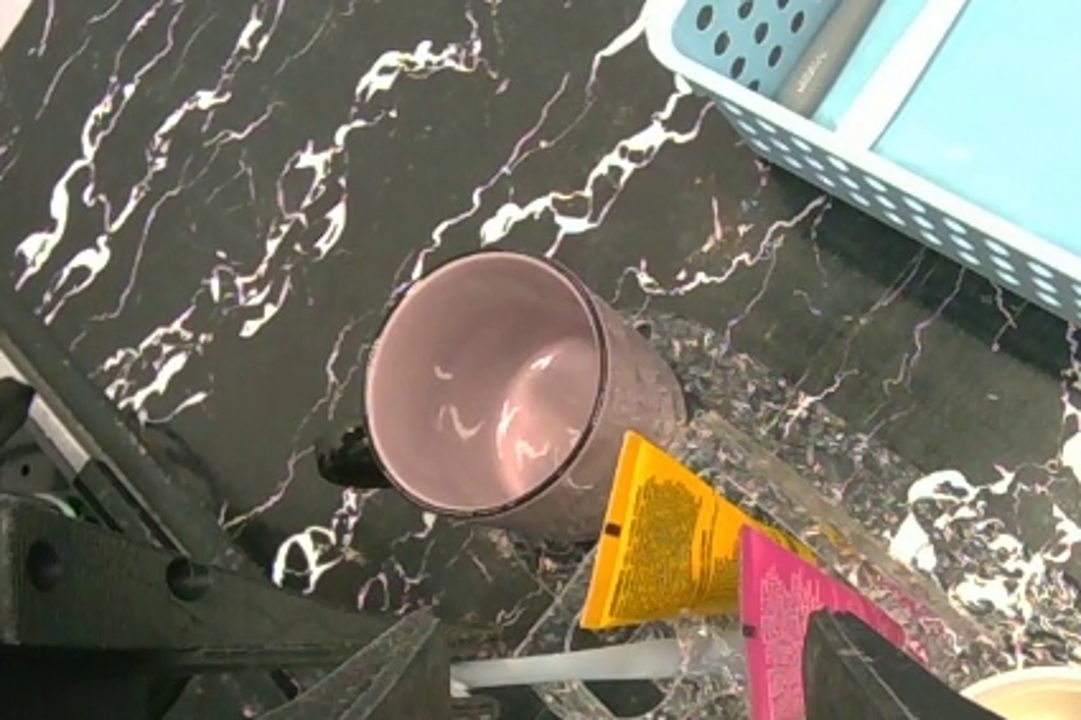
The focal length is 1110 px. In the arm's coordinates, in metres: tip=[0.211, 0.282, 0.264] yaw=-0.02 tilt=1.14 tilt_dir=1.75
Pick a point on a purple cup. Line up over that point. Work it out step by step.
Purple cup: at (517, 377)
Going straight down, the gripper lands at: (901, 694)
Gap right in the picture ~ -0.138 m
Gap up in the picture ~ 0.125 m
Picture right, in the arm's axes = (cos(yaw), sin(yaw)) = (cos(-0.02), sin(-0.02)) = (1.000, -0.020)
Picture up, in the arm's axes = (-sin(yaw), cos(yaw)) = (0.020, 1.000)
Move = gap right * picture right + gap up * picture up = -0.138 * (1.000, -0.020) + 0.125 * (0.020, 1.000) = (-0.136, 0.128) m
Goal = tip + move = (0.211, 0.282) + (-0.136, 0.128) = (0.075, 0.410) m
Length of the move = sqrt((-0.136)**2 + 0.128**2) = 0.187 m
Lined up to begin with (within 0.02 m)? 0.187 >= 0.02, so no
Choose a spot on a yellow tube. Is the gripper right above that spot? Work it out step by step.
Yellow tube: at (667, 553)
Going straight down, the gripper lands at: (901, 694)
Gap right in the picture ~ -0.034 m
Gap up in the picture ~ 0.030 m
Picture right, in the arm's axes = (cos(yaw), sin(yaw)) = (cos(-0.02), sin(-0.02)) = (1.000, -0.020)
Picture up, in the arm's axes = (-sin(yaw), cos(yaw)) = (0.020, 1.000)
Move = gap right * picture right + gap up * picture up = -0.034 * (1.000, -0.020) + 0.030 * (0.020, 1.000) = (-0.033, 0.031) m
Goal = tip + move = (0.211, 0.282) + (-0.033, 0.031) = (0.178, 0.313) m
Length of the move = sqrt((-0.033)**2 + 0.031**2) = 0.045 m
Lined up (within 0.02 m)? 0.045 >= 0.02, so no
